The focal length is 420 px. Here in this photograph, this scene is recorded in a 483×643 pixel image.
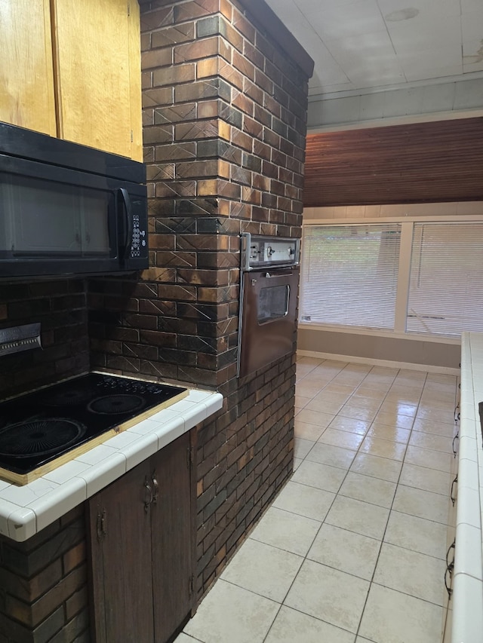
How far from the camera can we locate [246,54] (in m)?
1.69

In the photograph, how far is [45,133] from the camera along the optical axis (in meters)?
1.22

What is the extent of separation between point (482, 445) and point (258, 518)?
4.18ft

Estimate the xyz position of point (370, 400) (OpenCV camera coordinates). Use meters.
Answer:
(1.30, 0.80, 4.27)

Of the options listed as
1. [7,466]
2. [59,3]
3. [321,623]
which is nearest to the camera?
[7,466]

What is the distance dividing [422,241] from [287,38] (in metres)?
3.71

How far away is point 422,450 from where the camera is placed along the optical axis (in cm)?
320

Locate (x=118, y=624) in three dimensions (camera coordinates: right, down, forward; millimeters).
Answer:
(-361, 894, 1245)

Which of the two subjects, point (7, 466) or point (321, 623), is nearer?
point (7, 466)

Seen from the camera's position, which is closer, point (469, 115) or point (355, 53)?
point (355, 53)

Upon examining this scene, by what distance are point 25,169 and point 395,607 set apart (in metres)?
2.12

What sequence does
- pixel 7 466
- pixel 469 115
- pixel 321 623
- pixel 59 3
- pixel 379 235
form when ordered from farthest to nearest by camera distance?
pixel 379 235, pixel 469 115, pixel 321 623, pixel 59 3, pixel 7 466

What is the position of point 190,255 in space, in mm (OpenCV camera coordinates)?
(-197, -257, 1637)

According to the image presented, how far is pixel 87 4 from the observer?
133 centimetres

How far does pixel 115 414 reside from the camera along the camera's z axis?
1398 millimetres

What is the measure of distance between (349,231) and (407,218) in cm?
72

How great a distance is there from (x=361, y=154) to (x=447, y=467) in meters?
2.81

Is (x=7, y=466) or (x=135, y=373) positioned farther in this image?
(x=135, y=373)

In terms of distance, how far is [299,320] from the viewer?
5949mm

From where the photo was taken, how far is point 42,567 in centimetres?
101

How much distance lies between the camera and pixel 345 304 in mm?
5680

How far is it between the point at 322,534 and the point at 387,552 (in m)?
0.33

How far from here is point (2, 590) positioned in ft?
3.38
